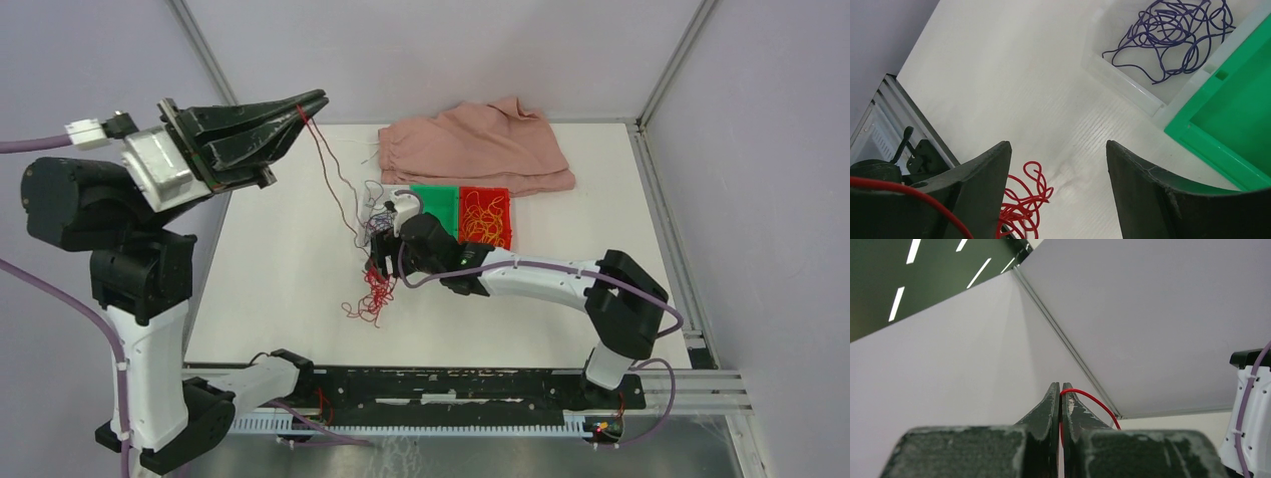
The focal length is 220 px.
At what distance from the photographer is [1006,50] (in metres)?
0.352

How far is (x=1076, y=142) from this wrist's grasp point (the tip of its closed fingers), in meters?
0.139

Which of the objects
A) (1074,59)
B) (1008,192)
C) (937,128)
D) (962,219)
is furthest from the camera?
(937,128)

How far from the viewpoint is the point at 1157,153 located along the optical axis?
246 millimetres

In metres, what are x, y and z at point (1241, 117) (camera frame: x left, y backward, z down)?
(-0.186, -0.217, -0.003)

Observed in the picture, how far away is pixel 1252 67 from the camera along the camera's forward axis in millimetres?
216

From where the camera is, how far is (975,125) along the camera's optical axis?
1.188 feet

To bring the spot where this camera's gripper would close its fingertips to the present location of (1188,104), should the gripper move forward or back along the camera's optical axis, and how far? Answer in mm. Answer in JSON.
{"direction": "forward", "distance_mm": 33}

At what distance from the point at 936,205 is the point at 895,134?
0.495 metres

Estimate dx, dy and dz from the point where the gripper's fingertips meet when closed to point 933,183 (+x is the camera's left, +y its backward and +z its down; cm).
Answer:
(4.4, 7.3, 0.6)

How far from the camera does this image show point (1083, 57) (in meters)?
0.295

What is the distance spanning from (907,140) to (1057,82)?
1.022ft

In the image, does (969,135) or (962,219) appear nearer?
(962,219)

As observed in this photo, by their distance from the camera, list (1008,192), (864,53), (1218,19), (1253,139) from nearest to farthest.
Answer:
(1253,139), (1218,19), (1008,192), (864,53)

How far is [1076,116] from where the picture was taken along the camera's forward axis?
0.291m

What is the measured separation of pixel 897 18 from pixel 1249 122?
0.614m

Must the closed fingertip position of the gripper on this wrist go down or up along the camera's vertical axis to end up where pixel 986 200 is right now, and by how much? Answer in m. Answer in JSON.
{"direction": "down", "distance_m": 0.020}

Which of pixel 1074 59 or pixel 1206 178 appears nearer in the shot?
pixel 1206 178

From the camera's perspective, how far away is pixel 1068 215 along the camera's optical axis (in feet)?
0.919

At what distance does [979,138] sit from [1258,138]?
0.358 m

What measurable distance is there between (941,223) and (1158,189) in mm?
69

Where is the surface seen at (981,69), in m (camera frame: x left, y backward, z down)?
(0.134, -0.370, -0.088)

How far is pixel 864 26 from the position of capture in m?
0.415

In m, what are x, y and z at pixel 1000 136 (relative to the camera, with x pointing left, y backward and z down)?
(0.093, -0.338, 0.026)

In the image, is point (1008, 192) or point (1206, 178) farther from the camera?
point (1008, 192)

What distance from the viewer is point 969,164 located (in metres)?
0.100

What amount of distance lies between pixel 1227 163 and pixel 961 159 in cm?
36.5
